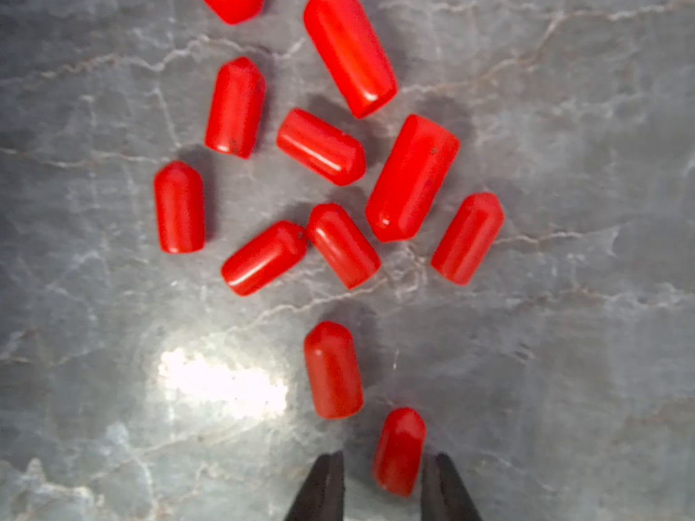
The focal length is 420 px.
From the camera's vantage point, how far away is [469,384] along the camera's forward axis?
0.320ft

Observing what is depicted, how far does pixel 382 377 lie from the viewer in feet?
0.327

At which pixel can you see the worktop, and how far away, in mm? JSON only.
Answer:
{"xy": [682, 334], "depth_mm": 90}

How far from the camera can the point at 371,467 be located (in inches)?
4.09

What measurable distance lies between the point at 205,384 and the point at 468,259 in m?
0.068

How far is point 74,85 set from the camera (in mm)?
96

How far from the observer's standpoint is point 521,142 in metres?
0.087

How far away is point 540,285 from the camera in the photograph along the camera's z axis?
9.1 cm

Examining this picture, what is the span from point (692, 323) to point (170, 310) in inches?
4.72

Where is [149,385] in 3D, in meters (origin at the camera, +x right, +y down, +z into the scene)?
(-0.048, 0.028, 0.107)

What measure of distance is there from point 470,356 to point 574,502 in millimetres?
43

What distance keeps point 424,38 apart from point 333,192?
36 millimetres

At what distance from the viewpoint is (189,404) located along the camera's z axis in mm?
107

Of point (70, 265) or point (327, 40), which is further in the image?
point (70, 265)

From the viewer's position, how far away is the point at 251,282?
91 mm

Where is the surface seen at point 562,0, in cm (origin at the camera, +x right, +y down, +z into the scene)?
(4.4, -5.0, 8.1)
